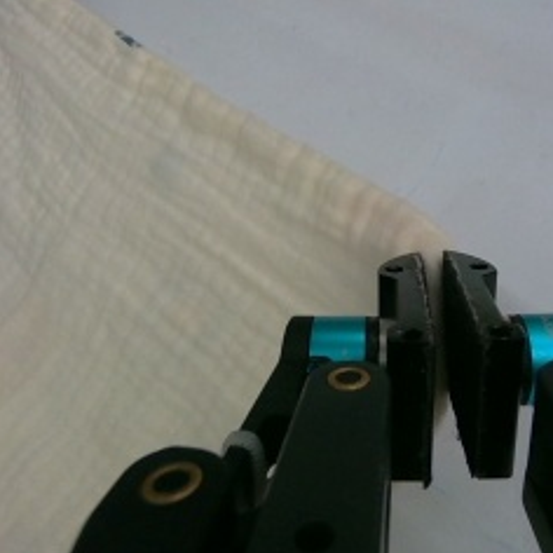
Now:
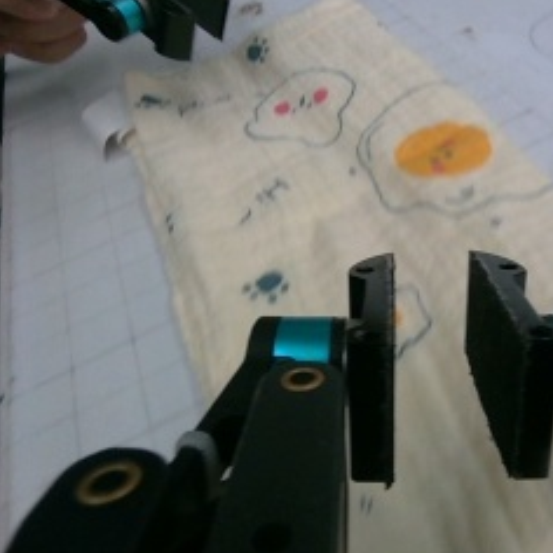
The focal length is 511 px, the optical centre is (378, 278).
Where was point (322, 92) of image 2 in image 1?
out of view
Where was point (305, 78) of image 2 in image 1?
out of view
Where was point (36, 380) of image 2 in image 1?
out of view
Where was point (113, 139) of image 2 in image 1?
out of view
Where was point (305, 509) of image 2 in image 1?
on the gripper
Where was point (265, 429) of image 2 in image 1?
on the gripper
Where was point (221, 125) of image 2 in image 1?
out of view
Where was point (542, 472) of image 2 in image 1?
on the gripper
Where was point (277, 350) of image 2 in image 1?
on the gripper
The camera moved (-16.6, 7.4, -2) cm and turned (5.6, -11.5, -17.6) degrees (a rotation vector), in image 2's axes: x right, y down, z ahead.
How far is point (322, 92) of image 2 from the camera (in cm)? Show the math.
Same point in image 1: out of view, so can't triangulate
Depth by eye ≈ 26.4 cm
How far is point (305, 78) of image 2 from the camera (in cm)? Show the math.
Same point in image 1: out of view, so can't triangulate
Depth by eye ≈ 27.6 cm
